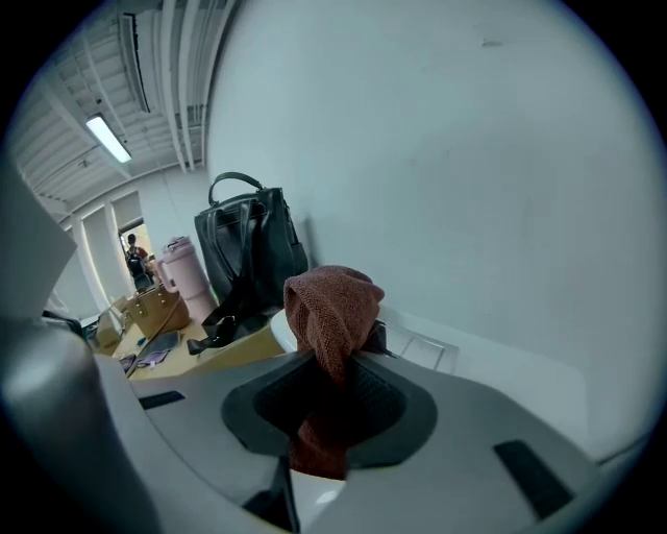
Input: How much distance separates the camera from the bunched rust-red cloth at (330, 308)? I need it in millimetres.
Output: About 97 mm from the camera.
Input: Measure the straight-line distance from the flush plate at (427, 352) to the bunched rust-red cloth at (330, 308). I need it in millimetres.
Output: That's roughly 87 mm.
Input: Tell me the distance from the viewpoint to the flush plate at (427, 352). I need it in millimetres.
Output: Its depth is about 105 mm.
